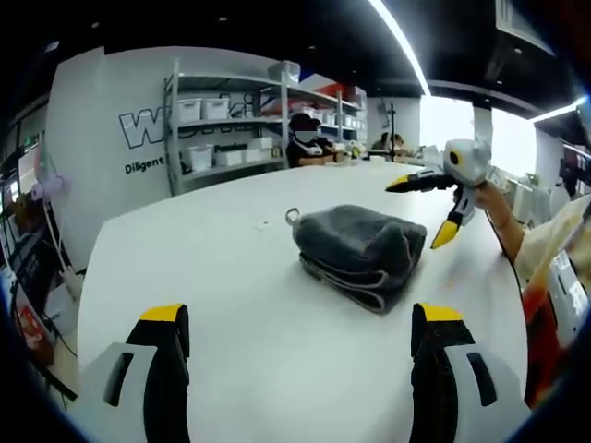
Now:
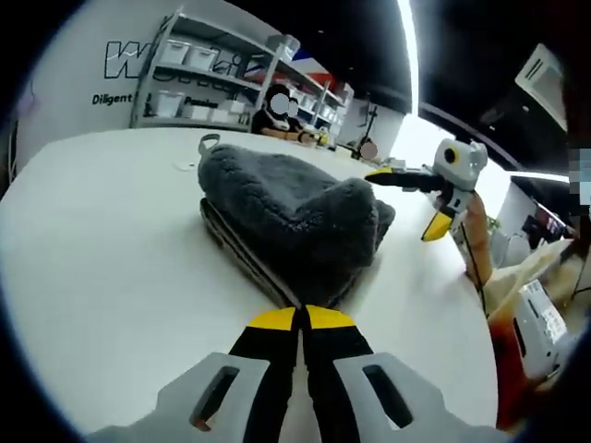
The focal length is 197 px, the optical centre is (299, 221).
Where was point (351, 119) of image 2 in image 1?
[373, 120]
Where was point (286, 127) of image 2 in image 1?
[319, 152]
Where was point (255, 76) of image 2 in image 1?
[271, 108]
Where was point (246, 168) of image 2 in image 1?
[326, 230]
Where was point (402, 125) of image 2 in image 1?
[421, 110]
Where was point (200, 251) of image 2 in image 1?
[309, 286]
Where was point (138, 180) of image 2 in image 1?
[231, 246]
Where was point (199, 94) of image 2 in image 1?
[225, 140]
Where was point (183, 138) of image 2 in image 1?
[242, 195]
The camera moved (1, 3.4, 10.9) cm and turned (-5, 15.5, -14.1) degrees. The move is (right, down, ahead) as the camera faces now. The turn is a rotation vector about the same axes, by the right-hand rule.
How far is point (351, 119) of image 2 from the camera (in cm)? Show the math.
Match in image 1: (373, 120)
Lens distortion: too large to triangulate
Depth by eye ≈ 531.1 cm
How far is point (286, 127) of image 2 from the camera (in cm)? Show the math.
Match in image 1: (319, 152)
Lens distortion: too large to triangulate
Depth by eye ≈ 156.0 cm
